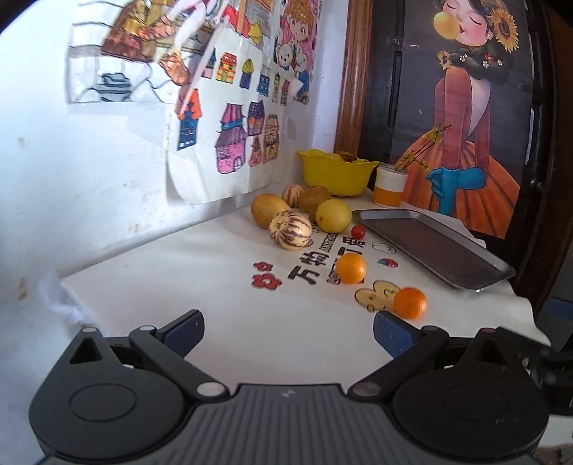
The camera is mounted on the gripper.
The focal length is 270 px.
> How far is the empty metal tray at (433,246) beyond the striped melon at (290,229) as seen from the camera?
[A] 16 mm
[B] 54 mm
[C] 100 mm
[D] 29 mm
[C] 100 mm
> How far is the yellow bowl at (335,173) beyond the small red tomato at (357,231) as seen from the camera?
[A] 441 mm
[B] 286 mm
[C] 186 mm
[C] 186 mm
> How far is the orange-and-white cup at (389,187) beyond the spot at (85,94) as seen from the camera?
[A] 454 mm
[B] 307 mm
[A] 454 mm
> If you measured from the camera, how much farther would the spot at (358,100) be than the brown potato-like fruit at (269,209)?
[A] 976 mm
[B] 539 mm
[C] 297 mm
[C] 297 mm
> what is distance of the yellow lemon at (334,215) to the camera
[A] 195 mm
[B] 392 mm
[B] 392 mm
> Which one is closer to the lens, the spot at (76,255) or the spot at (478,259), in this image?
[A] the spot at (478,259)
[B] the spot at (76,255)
[B] the spot at (76,255)
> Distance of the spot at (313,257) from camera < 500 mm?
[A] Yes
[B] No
[A] Yes
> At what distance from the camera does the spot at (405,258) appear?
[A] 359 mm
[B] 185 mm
[A] 359 mm
